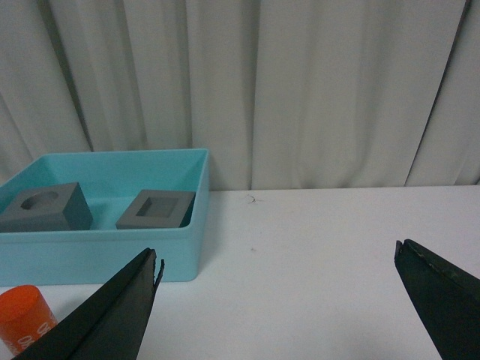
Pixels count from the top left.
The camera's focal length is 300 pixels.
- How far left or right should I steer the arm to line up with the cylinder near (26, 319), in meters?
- left: 0.222 metres
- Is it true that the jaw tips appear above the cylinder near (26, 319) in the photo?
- yes
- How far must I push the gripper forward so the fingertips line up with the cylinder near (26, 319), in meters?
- 0.111 metres
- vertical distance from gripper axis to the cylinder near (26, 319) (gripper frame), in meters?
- down: 0.195 metres
